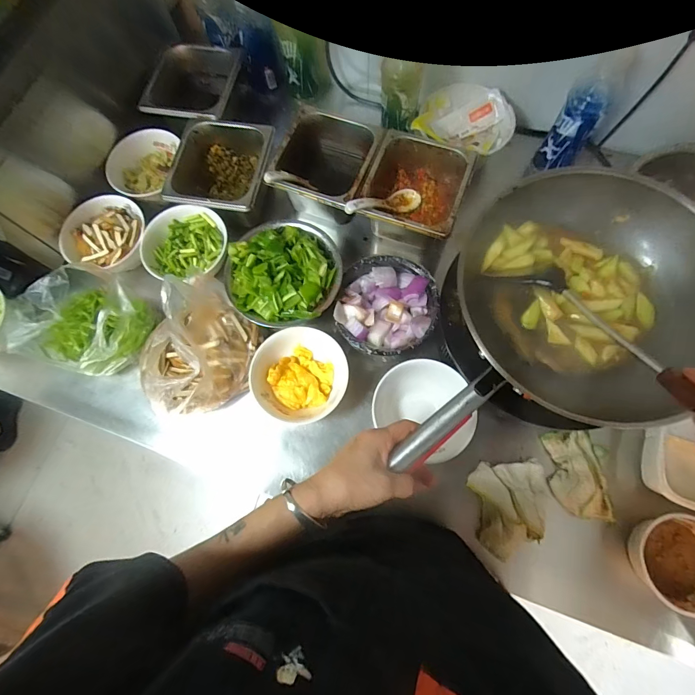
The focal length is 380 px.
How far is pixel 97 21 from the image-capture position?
64.4 centimetres

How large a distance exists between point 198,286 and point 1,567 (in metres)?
1.583

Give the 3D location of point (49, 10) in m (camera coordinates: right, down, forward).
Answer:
(-0.444, -0.502, 0.559)

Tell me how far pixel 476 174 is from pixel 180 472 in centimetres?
138.7

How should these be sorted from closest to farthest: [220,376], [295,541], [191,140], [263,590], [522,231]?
[263,590] → [295,541] → [522,231] → [220,376] → [191,140]

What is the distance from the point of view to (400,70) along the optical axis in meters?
0.569

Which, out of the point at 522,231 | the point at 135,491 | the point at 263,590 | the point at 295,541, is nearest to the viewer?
the point at 263,590

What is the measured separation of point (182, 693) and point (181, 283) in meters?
0.457

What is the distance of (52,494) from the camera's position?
1422 mm

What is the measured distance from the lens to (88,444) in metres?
1.422

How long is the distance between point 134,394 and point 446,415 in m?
0.522

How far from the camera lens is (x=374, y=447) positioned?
0.379m

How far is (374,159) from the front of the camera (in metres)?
0.618

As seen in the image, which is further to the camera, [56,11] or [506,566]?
[506,566]

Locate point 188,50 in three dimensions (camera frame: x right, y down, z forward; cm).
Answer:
(-29.9, -55.9, 70.7)

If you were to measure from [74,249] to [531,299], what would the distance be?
0.744m

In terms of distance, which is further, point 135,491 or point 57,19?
point 135,491

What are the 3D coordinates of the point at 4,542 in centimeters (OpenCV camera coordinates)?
(-125.1, 71.0, 136.7)

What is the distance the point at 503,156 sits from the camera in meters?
0.746

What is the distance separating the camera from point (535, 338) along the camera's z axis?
523mm

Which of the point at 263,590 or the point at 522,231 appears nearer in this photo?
the point at 263,590

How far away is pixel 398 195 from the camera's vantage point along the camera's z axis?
0.658 metres

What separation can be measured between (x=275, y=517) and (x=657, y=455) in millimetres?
529
